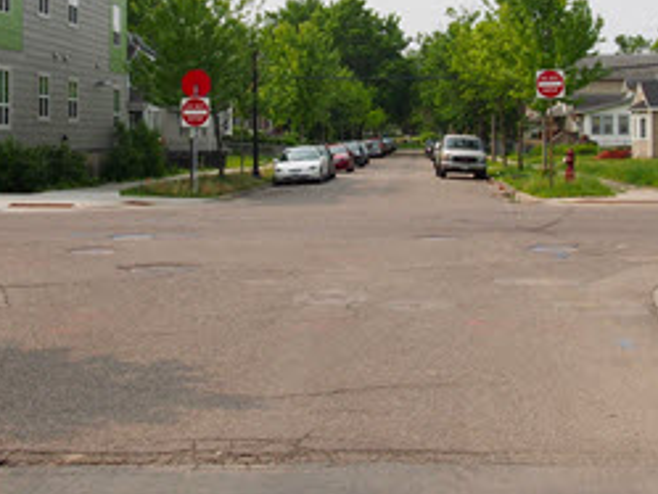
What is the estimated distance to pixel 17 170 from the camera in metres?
33.1

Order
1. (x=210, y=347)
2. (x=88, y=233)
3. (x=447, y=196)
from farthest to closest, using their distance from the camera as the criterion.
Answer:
(x=447, y=196)
(x=88, y=233)
(x=210, y=347)

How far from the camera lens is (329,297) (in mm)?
12199

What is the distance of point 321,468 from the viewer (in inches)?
235

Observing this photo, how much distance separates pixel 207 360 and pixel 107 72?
37.8 metres

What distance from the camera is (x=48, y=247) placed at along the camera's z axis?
57.1ft

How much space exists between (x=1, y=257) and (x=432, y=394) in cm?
1009

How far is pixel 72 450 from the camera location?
640 cm

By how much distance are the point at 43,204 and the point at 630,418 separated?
22.7 m

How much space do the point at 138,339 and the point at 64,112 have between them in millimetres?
31379

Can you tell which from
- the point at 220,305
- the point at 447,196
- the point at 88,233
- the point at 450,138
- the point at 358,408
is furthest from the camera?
the point at 450,138

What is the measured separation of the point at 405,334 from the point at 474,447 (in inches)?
143

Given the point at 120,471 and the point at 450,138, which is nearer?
the point at 120,471

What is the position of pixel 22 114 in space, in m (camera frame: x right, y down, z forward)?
(-9.83, -4.26, 35.54)

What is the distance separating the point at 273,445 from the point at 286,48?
60968 millimetres

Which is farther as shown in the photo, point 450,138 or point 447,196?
point 450,138

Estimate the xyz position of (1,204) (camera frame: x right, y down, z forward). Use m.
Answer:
(-8.21, -1.10, 28.05)

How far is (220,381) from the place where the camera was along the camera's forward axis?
8.12 metres

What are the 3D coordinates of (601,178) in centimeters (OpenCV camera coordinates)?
(931, -236, 3761)

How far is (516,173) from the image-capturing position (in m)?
44.1

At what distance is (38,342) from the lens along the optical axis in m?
9.75

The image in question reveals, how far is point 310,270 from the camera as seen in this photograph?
14.4m
